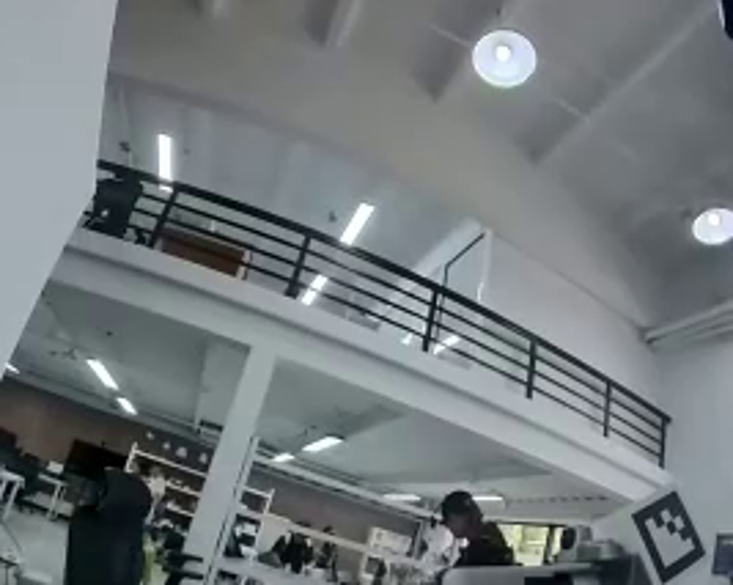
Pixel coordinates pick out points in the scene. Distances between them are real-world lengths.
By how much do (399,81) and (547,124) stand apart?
185.8 cm

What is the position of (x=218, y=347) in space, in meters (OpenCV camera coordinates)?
(-1.247, 0.435, 3.368)

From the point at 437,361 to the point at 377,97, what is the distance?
10.704 feet

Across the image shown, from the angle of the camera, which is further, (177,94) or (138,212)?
(177,94)

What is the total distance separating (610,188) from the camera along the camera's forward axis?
556.4cm

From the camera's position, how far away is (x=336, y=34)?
485.4 centimetres

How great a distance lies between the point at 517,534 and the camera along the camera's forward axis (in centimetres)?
589.8

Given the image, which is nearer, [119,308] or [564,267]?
[119,308]

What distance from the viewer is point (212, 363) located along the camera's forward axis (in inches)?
148.14

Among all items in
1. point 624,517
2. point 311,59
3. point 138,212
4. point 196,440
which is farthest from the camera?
point 196,440

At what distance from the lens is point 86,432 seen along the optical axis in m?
5.093

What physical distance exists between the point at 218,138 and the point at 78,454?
5065 mm

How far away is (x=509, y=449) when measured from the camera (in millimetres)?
3684

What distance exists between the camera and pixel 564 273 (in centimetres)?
546.4

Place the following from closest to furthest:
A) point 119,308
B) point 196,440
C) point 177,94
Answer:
point 119,308 < point 177,94 < point 196,440

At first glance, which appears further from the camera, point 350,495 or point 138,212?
point 350,495

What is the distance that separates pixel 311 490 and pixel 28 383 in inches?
189.82

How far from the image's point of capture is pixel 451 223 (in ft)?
19.761

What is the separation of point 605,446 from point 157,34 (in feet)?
21.778

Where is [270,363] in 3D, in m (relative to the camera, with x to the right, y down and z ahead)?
(-0.701, 0.514, 2.997)

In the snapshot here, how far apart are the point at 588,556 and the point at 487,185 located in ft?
17.824

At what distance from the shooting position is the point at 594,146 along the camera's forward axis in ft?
16.972

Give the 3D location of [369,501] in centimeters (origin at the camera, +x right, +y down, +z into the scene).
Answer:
(14.1, 291.1, 543.8)
